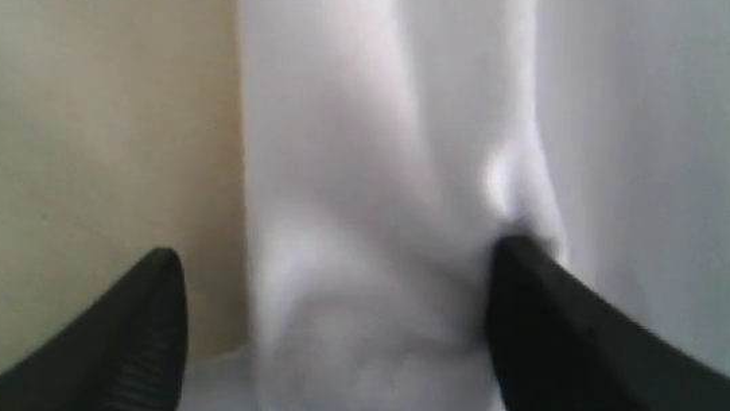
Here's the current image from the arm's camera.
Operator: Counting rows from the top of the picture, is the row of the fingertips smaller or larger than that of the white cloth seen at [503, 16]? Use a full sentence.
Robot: The row number is larger for the fingertips.
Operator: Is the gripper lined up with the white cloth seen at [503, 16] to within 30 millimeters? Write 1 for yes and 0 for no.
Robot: 0
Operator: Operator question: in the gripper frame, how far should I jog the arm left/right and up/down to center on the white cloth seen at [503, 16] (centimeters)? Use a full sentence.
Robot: It's 2.6 centimeters right and 4.9 centimeters up in the gripper's frame.
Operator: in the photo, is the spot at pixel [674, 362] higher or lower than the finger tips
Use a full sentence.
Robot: The spot at pixel [674, 362] is lower in the photo.
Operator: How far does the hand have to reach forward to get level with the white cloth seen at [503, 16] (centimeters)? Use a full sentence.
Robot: To be level with the white cloth seen at [503, 16], the gripper must still advance 1.3 centimeters.
